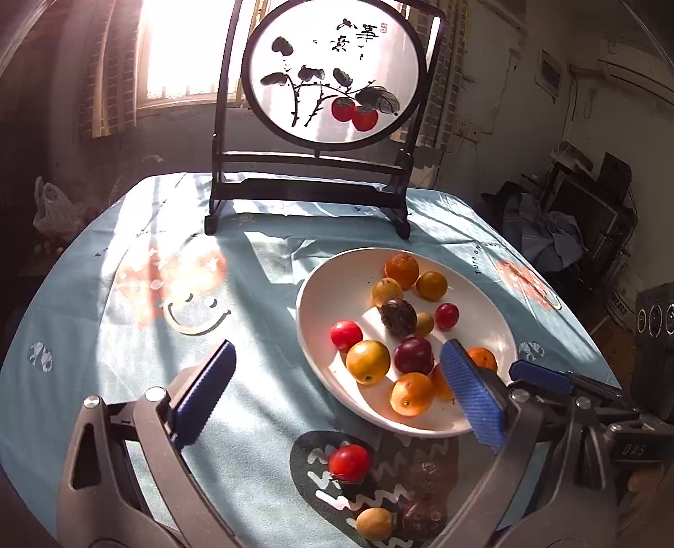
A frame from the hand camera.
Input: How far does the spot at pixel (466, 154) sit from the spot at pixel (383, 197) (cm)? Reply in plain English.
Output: It's about 93 centimetres.
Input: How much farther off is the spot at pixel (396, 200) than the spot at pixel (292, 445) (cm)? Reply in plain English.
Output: I'd say 33 centimetres.
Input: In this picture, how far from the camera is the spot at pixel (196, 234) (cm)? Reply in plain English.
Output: Its depth is about 36 centimetres.
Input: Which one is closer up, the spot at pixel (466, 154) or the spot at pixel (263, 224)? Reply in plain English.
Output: I'd say the spot at pixel (263, 224).
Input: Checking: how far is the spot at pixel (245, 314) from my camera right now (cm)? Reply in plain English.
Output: It's 27 centimetres away.
